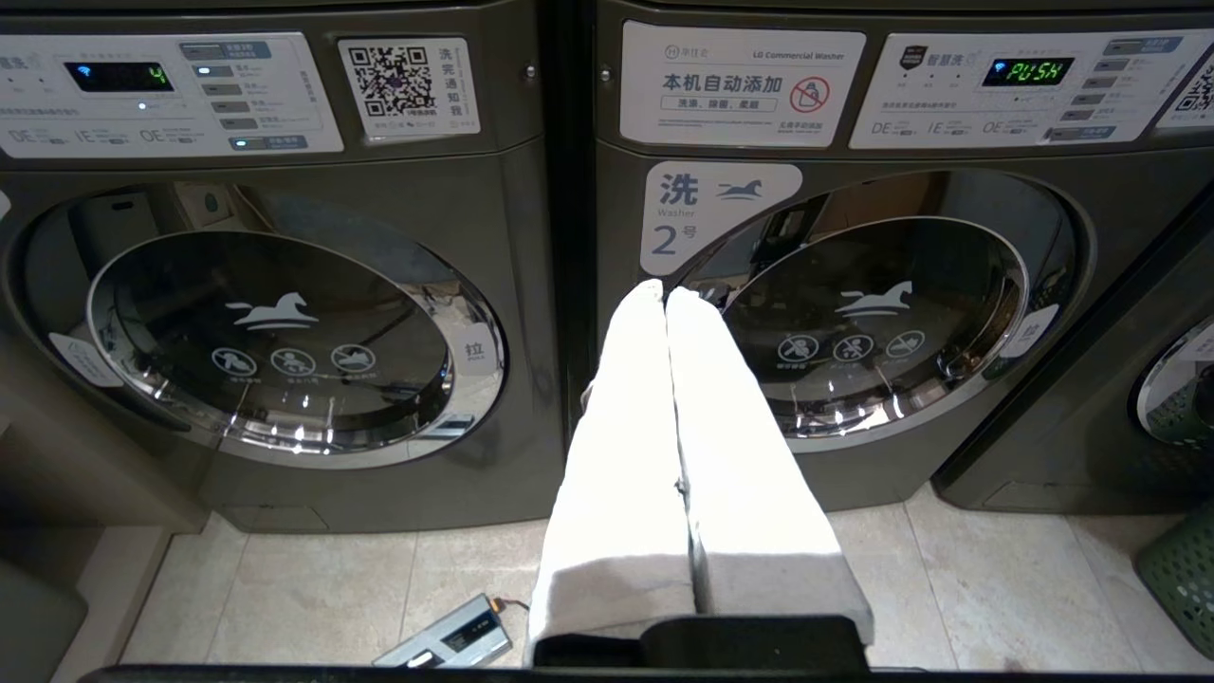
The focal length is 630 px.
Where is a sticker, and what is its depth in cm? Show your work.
Pixel: (723, 86)
Edge pixels: (620, 81), (847, 92)
Apparent span = √((847 − 620)² + (92 − 81)²) = 227 px
Actual span ≈ 19.1 cm
Distance = focal length × actual span / apparent span = 630 × 19.1 / 227 = 53.0 cm
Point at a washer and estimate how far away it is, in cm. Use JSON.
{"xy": [899, 176], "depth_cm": 60.6}
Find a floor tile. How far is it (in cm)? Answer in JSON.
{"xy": [874, 532], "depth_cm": 125.6}
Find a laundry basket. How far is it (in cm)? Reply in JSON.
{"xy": [1173, 565], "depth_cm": 112.6}
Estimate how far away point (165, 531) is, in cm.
118.4
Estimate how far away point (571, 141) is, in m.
0.627
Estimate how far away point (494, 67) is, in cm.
51.2
